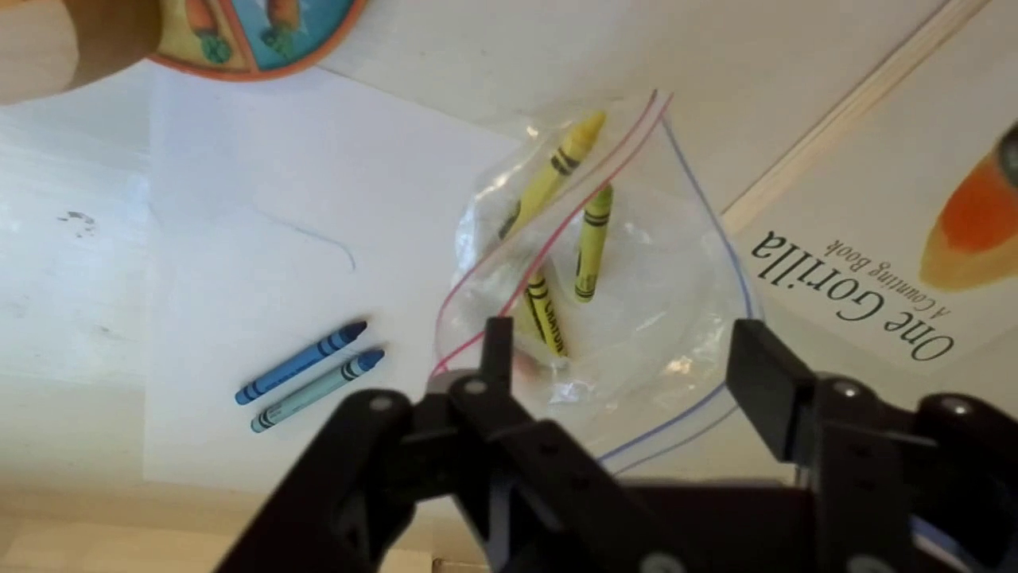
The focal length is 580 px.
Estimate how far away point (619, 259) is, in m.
0.24
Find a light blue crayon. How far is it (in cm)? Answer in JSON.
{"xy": [319, 390], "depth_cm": 28.4}
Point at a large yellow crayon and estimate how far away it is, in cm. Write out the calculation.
Location: (552, 176)
Edge pixels: (505, 236), (602, 111)
Span in the image = √((602 − 505)² + (236 − 111)²) = 158 px
Real span ≈ 6.0 cm
Distance = focal length × real span ÷ span in the image = 580 × 6.0 ÷ 158 = 22.0 cm
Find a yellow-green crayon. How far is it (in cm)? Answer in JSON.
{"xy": [592, 243], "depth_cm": 22.6}
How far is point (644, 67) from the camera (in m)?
0.19
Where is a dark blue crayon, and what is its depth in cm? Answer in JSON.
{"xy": [303, 361], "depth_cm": 26.7}
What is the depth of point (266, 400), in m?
0.29
